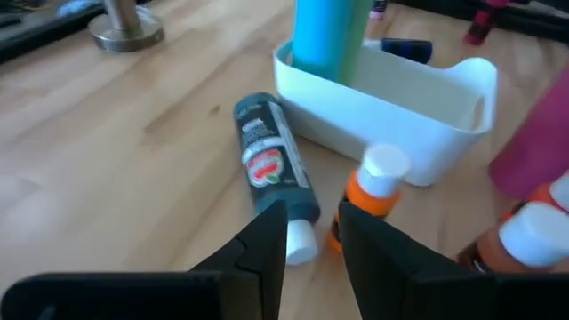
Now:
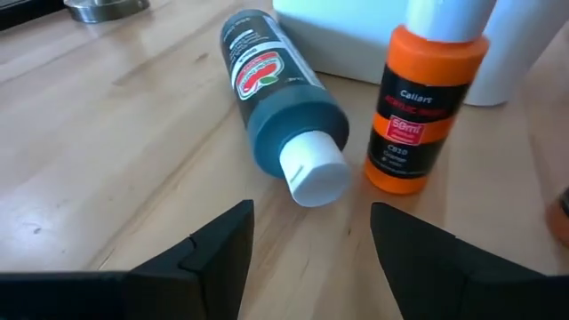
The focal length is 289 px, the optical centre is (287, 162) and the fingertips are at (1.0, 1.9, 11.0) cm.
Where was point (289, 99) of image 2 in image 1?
[285, 199]
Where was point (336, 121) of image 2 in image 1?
[313, 212]
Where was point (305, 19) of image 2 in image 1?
[302, 107]
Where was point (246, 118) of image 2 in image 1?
[254, 198]
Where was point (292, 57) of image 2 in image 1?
[289, 156]
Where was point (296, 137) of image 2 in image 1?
[290, 222]
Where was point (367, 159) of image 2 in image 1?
[330, 231]
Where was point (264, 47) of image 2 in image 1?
[270, 143]
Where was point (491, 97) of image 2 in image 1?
[424, 180]
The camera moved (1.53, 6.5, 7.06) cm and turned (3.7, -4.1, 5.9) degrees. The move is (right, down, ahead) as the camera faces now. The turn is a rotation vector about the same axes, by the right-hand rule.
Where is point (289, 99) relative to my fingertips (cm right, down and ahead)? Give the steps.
In image 1: (285, 199)
Lens distortion: small
Corrected for the turn = (285, 199) rotated by (-3.7, 4.1, -5.9) degrees = (311, 217)
Disparity in y = 217 - 99 = 118 px
Pixels from centre = 217 - 162 = 55 px
Depth = (focal length × move down - pixels from centre × move ahead) / disparity = (289 × 6.5 - 55 × 7.06) / 118 = (1878.5 - 388.3) / 118 = 1490.2 / 118 = 12.6 cm
Right of the camera = (x - centre x) × depth / focal length = (289 - 287) × 12.6 / 289 = 0.1 cm
Down from the camera = (y - centre y) × depth / focal length = (99 - 162) × 12.6 / 289 = -2.7 cm
Offset = (right, down, depth) - fingertips = (0.1, -2.7, 12.6) - (1.0, 1.9, 11.0) = (-0.9, -4.6, 1.6) cm
Between the fingers? no
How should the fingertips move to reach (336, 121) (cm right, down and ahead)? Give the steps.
In image 1: (313, 212)
Lens distortion: small
Corrected for the turn = (313, 212) rotated by (-3.7, 4.1, -5.9) degrees = (341, 228)
Disparity in y = 228 - 121 = 107 px
Pixels from centre = 228 - 162 = 66 px
Depth = (focal length × move down - pixels from centre × move ahead) / disparity = (289 × 6.5 - 66 × 7.06) / 107 = (1878.5 - 465.96) / 107 = 1412.54 / 107 = 13.2 cm
Right of the camera = (x - centre x) × depth / focal length = (336 - 287) × 13.2 / 289 = 2.2 cm
Down from the camera = (y - centre y) × depth / focal length = (121 - 162) × 13.2 / 289 = -1.9 cm
Offset = (right, down, depth) - fingertips = (2.2, -1.9, 13.2) - (1.0, 1.9, 11.0) = (1.2, -3.8, 2.2) cm
Between the fingers? no
